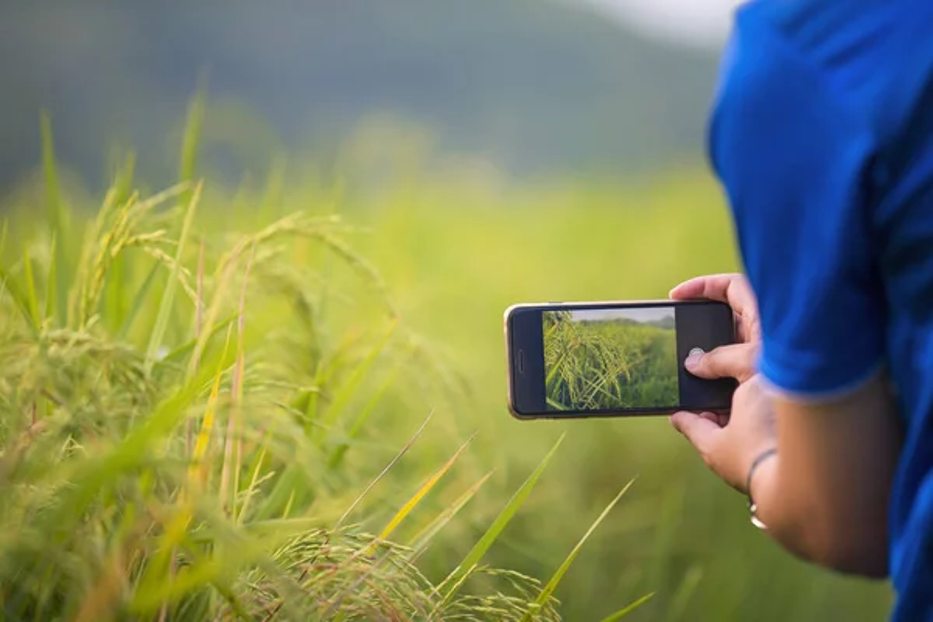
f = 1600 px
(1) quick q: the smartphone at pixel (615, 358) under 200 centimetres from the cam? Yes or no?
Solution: yes
